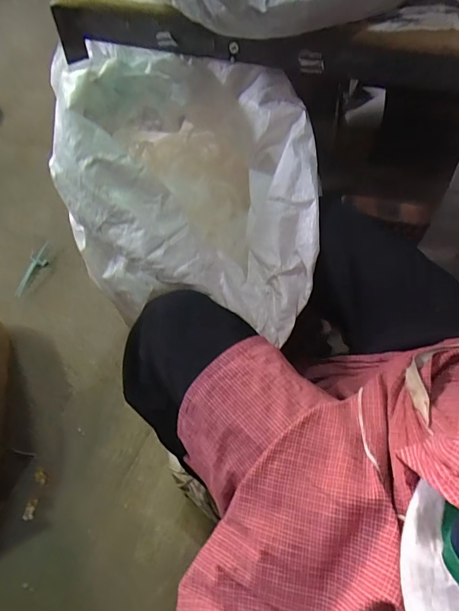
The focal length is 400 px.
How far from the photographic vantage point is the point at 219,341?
0.413 metres

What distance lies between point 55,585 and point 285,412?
0.578 metres

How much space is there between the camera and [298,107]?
0.527m

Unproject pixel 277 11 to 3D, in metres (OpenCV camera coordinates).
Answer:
(0.052, -0.320, 0.433)

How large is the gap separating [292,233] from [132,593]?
626 mm

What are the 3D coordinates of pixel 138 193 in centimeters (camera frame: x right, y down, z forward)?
(-10.3, -12.7, 45.1)

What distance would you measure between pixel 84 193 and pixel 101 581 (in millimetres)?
619

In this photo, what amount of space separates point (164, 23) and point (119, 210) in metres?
0.287

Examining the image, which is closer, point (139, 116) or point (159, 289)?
point (159, 289)

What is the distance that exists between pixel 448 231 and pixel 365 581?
0.650 metres

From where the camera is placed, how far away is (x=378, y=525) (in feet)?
0.951

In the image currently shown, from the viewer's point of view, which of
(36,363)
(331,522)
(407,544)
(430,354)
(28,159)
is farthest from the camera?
(28,159)

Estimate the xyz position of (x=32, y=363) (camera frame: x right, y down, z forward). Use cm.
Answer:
(-49.1, 14.5, 99.2)

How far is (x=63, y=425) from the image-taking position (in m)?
0.800

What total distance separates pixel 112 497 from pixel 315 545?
543mm

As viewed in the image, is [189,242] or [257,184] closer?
[189,242]

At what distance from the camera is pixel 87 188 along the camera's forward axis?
1.444ft

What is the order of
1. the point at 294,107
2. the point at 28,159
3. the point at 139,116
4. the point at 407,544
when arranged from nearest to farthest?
the point at 407,544 < the point at 294,107 < the point at 139,116 < the point at 28,159

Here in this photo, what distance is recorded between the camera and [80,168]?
43.4 cm

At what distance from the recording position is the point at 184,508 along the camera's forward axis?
724mm

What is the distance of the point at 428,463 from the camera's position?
22.5 cm

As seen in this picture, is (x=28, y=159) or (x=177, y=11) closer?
(x=177, y=11)

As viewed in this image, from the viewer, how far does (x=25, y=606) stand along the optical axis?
634mm
